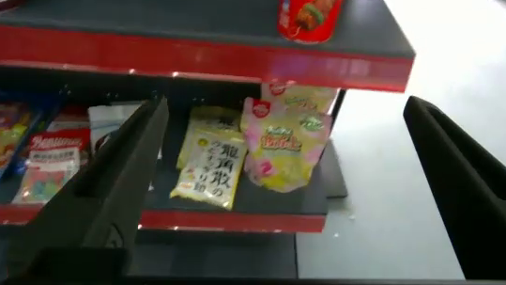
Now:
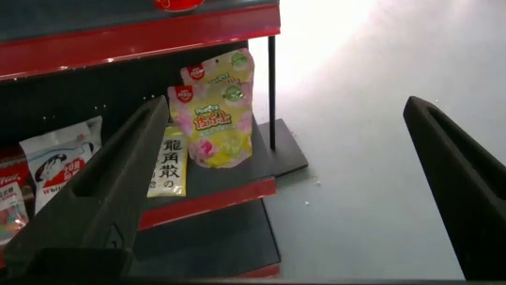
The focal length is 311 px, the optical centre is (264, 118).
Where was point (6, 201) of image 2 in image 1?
[64, 163]
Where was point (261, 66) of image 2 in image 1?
hidden
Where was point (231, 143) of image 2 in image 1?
[292, 170]
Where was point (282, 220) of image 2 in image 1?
[307, 246]
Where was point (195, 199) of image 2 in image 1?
[238, 216]
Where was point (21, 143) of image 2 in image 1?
[90, 109]
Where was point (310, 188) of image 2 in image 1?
[342, 220]
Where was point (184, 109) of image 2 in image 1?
[256, 124]
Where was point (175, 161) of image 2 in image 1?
[229, 169]
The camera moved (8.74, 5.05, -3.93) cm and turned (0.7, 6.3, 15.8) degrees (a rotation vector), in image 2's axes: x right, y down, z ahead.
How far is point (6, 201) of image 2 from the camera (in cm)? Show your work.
In image 1: (64, 163)
Lens distortion: small
Without the rotation = (64, 163) rotated by (-0.7, -6.3, -15.8) degrees = (34, 233)
Shift in y = 233 - 201 = 32 px
Pixels from centre = 233 - 118 = 115 px
Depth = (focal length * move down - pixels from centre * move ahead) / shift = (311 * 5.05 - 115 * (-3.93)) / 32 = (1570.55 - (-451.95)) / 32 = 2022.5 / 32 = 63.2 cm
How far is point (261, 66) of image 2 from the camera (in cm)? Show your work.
In image 1: hidden, so can't triangulate
Depth by eye ≈ 185.5 cm
